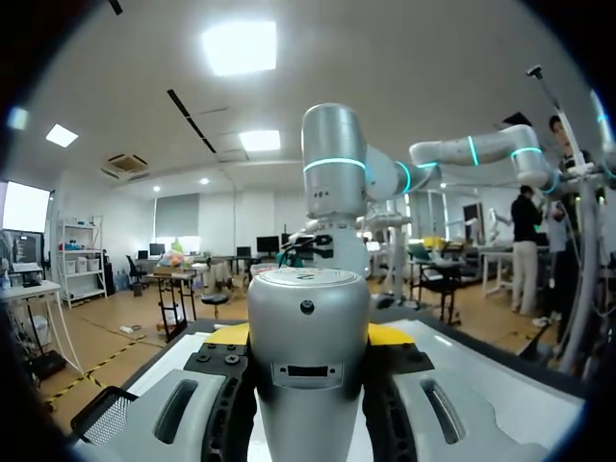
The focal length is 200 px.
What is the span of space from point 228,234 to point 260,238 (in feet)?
2.805

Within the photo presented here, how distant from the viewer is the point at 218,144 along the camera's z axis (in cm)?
283.6

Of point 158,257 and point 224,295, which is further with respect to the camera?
point 158,257

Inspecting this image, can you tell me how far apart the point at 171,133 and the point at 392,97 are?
9.794 feet

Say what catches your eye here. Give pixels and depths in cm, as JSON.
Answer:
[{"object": "probe", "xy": [308, 356], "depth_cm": 6.7}]

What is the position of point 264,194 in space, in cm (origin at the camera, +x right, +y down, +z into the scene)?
(-120.2, -107.5, 487.4)

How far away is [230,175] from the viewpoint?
397.8cm

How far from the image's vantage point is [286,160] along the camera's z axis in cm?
365.6

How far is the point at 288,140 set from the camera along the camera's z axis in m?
3.014

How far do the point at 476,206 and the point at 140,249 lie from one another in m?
9.176

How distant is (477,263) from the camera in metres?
3.556

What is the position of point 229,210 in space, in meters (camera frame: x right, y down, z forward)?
(-2.045, -0.689, 4.695)

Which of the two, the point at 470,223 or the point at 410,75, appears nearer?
the point at 410,75

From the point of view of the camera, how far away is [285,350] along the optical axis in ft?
0.222

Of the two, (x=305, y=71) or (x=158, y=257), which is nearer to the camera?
(x=305, y=71)

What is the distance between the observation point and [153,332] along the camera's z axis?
1677 mm

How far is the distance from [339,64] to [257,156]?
2483 mm

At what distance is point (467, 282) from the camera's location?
3.306 meters
